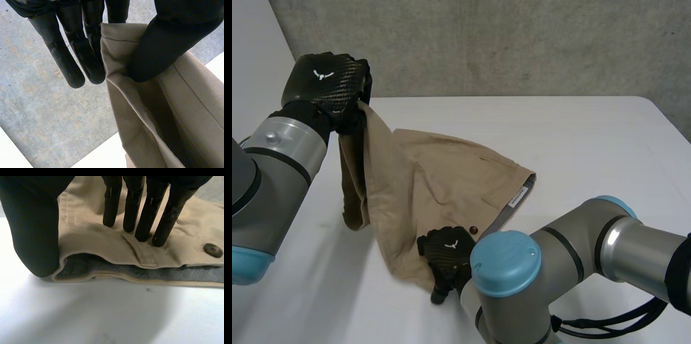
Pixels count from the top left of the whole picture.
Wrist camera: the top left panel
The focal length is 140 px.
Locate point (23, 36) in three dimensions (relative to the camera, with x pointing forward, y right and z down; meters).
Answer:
(0.600, -0.393, -0.215)

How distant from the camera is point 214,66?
2.463 ft

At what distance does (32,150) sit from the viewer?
2.021ft

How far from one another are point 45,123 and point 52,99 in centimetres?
11.4

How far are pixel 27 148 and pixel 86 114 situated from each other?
29.7 cm

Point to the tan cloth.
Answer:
(182, 115)

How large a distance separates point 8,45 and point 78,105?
1.316 ft

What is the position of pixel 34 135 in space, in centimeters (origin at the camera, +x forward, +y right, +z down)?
(61.6, -35.2, 22.7)

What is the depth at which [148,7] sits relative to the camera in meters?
0.73

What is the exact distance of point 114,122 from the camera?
2.287 feet

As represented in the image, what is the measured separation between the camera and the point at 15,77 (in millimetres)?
596

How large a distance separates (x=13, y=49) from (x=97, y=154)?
1.958ft

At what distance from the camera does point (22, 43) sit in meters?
0.60

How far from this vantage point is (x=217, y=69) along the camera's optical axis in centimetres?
69.9

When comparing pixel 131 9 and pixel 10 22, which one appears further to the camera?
pixel 131 9

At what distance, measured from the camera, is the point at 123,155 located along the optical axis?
53.3 cm
